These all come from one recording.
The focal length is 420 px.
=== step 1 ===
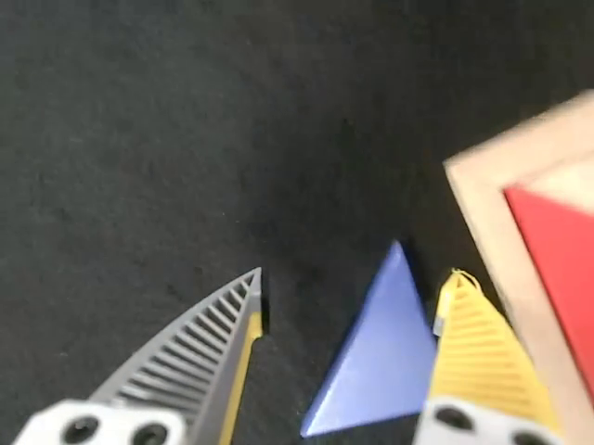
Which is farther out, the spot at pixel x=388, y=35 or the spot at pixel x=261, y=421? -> the spot at pixel x=261, y=421
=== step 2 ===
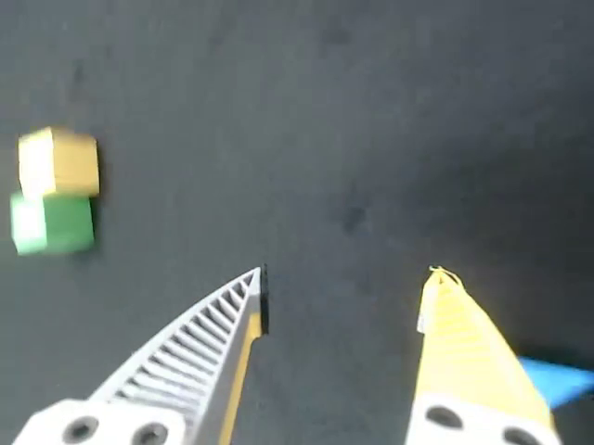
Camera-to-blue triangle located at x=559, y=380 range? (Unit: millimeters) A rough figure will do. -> around 125 millimetres
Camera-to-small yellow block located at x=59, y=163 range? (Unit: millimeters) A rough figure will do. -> around 237 millimetres
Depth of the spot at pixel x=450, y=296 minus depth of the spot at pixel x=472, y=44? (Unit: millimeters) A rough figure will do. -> around -33 millimetres
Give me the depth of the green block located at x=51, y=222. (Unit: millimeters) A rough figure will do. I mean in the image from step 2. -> around 238 millimetres
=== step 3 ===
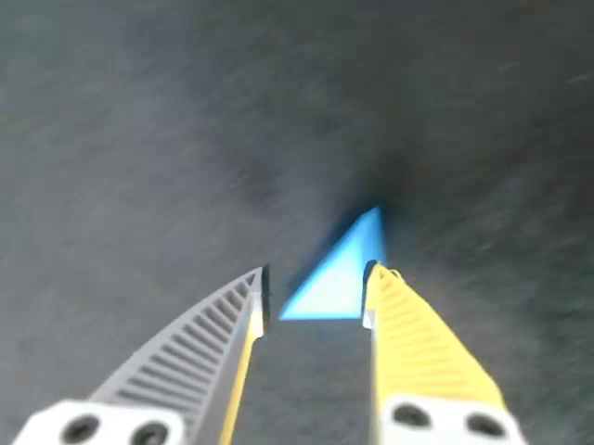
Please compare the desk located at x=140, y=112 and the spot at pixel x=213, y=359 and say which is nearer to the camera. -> the spot at pixel x=213, y=359
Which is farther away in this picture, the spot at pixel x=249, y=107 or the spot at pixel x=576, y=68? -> the spot at pixel x=249, y=107
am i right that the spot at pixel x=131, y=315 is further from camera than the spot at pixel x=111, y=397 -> yep
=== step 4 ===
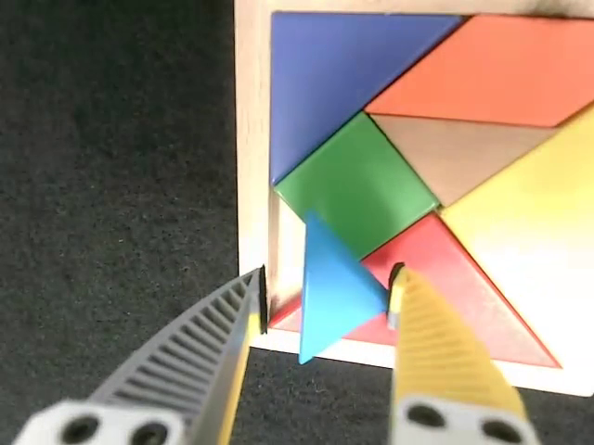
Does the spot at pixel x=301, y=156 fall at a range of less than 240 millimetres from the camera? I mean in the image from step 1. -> yep
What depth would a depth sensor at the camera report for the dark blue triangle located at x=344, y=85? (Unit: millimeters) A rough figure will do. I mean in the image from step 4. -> around 118 millimetres
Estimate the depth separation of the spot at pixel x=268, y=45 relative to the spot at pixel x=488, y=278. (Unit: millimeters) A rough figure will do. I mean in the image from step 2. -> around 39 millimetres
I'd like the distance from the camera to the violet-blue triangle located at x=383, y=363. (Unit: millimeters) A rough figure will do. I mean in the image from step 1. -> around 125 millimetres
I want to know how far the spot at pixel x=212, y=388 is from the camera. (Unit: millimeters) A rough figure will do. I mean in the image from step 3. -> around 82 millimetres
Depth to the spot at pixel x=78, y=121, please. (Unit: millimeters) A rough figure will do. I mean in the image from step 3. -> around 150 millimetres
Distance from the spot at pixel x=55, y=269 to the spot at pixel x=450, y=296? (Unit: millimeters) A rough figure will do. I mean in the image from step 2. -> around 236 millimetres
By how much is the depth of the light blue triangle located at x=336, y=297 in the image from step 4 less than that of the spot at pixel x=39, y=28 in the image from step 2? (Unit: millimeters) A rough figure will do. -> 142 millimetres
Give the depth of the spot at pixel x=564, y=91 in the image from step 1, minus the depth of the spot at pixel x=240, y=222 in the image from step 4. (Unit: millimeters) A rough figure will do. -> -37 millimetres
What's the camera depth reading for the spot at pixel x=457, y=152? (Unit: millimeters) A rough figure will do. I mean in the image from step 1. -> around 112 millimetres
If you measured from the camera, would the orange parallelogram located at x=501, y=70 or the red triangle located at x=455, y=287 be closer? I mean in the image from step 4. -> the orange parallelogram
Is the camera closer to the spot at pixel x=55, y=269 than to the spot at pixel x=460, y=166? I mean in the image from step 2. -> nope
